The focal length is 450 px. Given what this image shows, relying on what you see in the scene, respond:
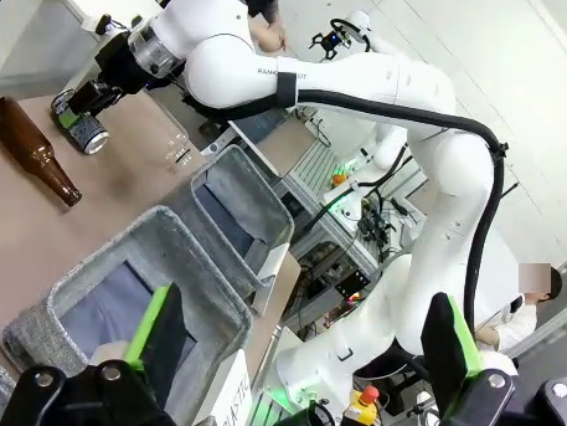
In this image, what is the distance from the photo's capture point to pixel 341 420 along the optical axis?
98.5cm

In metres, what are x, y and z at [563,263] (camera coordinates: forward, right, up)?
(3.138, 2.263, -0.435)

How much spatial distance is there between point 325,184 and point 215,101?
161.9cm

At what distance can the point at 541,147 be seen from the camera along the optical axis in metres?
2.861

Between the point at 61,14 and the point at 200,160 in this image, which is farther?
the point at 61,14

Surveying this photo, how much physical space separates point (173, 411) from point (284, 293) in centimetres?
45.5

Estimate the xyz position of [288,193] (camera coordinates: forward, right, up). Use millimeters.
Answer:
(2077, 23, 91)

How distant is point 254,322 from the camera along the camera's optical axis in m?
0.794

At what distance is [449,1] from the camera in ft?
8.713

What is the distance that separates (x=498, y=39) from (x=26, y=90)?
2.941 metres

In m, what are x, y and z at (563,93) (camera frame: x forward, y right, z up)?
(2.658, 1.977, 0.810)

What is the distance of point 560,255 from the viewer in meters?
3.114

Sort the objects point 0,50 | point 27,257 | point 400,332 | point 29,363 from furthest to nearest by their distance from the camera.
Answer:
point 0,50 > point 400,332 > point 27,257 > point 29,363

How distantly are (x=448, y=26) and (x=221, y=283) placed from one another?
2770 mm

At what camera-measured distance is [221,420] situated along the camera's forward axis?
0.483m

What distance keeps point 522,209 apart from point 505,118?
711mm

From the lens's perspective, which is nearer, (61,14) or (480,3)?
(61,14)

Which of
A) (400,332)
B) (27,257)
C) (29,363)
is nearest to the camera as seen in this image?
(29,363)

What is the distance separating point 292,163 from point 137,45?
1.408m

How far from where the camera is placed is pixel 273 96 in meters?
0.602

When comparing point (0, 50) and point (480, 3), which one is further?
point (480, 3)

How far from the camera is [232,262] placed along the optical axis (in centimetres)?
70.9

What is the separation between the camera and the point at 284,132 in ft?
7.259
